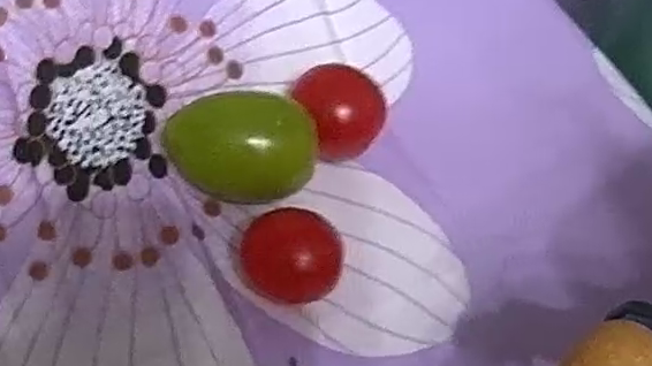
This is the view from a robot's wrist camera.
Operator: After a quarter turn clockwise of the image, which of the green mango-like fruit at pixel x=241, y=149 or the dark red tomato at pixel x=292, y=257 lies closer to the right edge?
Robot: The green mango-like fruit.
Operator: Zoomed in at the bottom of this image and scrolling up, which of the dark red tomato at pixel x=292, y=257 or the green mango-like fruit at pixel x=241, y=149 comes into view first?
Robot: The dark red tomato.
